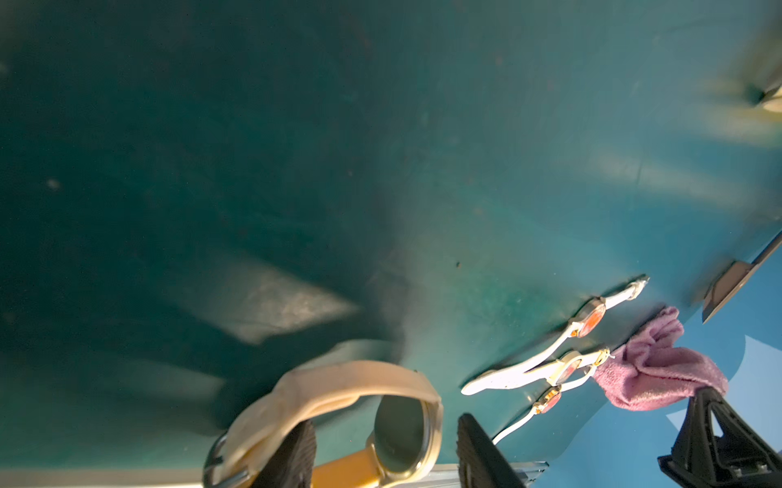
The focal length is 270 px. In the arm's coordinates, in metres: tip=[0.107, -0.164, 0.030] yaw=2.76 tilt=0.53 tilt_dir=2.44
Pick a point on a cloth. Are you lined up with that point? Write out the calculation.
Cloth: pixel (653, 373)
Going straight down, the gripper lands at: (360, 368)
Offset right in the picture: about 0.319 m
Offset up in the picture: about -0.168 m
Picture right, in the arm's axes = (cos(yaw), sin(yaw)) = (cos(2.76), sin(2.76)) = (-0.928, 0.372)
Picture up, in the arm's axes = (-sin(yaw), cos(yaw)) = (-0.372, -0.928)
Move = offset right * picture right + offset up * picture up = 0.319 * (-0.928, 0.372) + (-0.168) * (-0.372, -0.928) = (-0.234, 0.275) m
Target = tip + move = (0.107, -0.164) + (-0.234, 0.275) = (-0.127, 0.111) m
Distance to move = sqrt((-0.234)^2 + 0.275^2) = 0.361 m
Lined up (within 0.02 m)? 0.361 >= 0.02, so no
